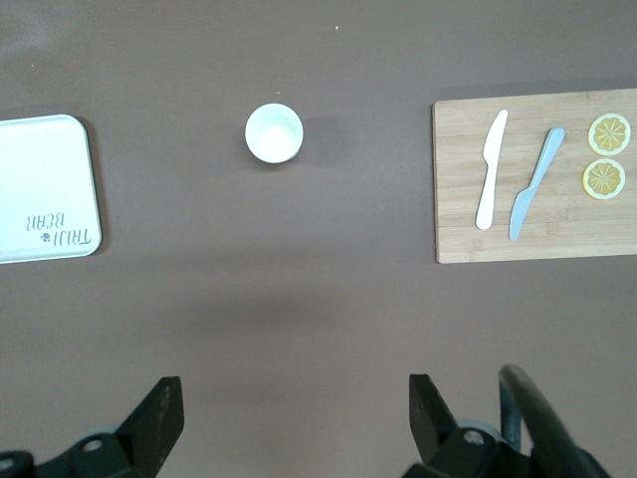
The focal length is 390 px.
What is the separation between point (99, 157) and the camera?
60.1cm

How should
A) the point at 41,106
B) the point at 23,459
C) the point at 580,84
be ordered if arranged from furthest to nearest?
the point at 41,106 → the point at 580,84 → the point at 23,459

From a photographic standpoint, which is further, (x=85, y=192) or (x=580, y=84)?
(x=85, y=192)

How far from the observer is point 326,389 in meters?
0.622

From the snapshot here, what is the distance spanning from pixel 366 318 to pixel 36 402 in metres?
0.578

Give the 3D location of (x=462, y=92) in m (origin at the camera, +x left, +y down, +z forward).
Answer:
(-0.208, -0.219, 0.565)

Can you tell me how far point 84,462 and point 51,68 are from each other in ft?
2.261

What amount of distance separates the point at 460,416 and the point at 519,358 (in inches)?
5.22

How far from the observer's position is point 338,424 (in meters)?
0.627

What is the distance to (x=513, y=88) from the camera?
1.839 feet

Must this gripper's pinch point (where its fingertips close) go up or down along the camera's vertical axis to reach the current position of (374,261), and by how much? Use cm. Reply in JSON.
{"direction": "up", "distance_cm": 2.8}

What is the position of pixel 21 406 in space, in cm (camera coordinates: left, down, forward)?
(51.0, 28.3, 65.1)

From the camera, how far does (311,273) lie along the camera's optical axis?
0.604m

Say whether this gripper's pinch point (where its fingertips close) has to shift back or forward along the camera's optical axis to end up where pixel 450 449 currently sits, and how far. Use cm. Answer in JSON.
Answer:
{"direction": "back", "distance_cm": 6.5}

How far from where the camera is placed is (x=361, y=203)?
1.934 feet

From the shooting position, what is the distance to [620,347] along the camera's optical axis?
23.26 inches

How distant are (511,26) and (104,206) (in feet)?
2.209

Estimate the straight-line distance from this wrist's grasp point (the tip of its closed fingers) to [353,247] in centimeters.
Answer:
44.0

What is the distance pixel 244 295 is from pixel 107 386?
0.285 meters

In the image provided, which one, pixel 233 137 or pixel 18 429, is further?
pixel 18 429

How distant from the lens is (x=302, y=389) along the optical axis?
62.4cm

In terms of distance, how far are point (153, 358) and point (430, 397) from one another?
0.609 meters

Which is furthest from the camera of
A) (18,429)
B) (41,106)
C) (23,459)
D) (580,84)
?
(18,429)

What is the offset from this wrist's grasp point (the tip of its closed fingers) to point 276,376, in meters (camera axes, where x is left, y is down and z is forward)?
(0.062, 0.161, 0.460)

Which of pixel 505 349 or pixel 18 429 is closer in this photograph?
pixel 505 349

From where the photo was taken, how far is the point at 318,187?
1.937ft

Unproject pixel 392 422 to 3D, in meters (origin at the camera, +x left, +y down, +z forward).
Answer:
(-0.116, 0.296, 0.622)
